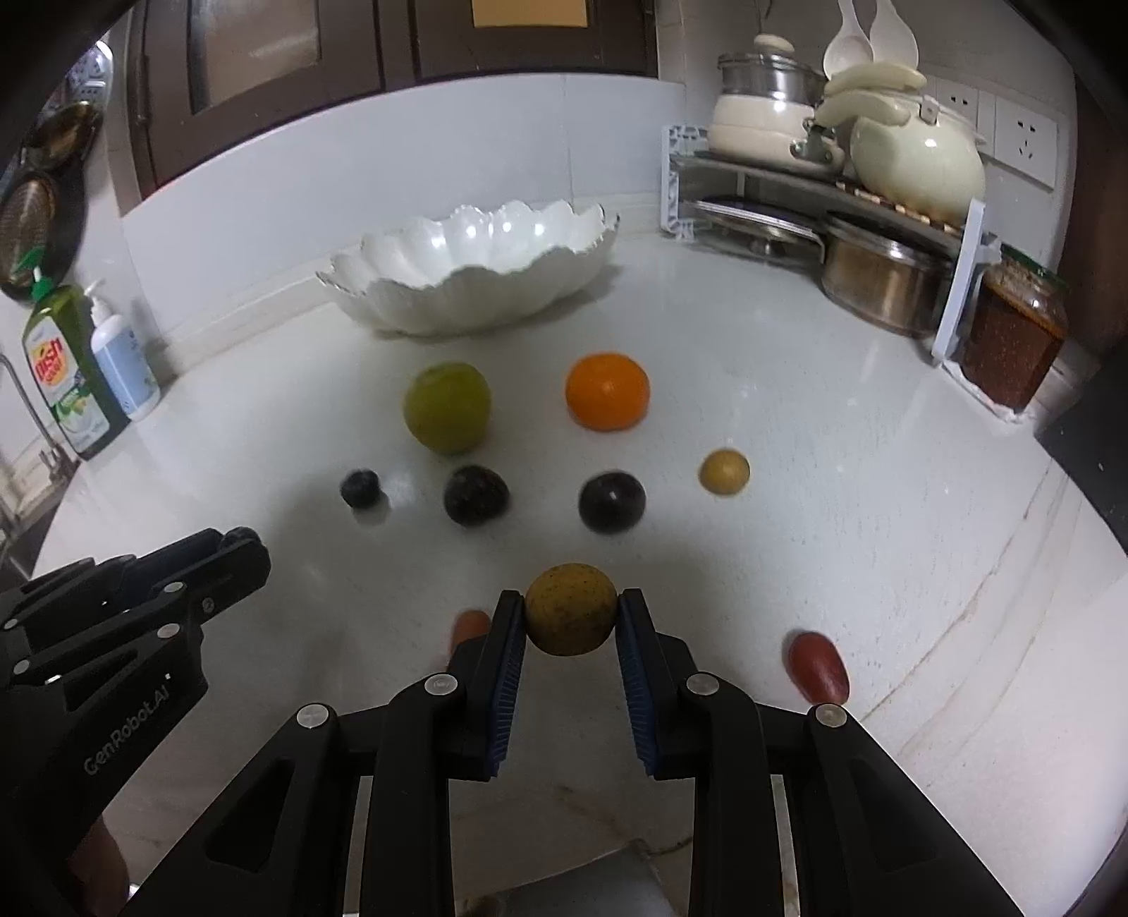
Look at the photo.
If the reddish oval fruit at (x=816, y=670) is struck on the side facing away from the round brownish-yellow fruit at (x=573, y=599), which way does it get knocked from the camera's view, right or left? Left.
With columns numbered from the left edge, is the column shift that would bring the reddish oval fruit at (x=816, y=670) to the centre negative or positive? Negative.
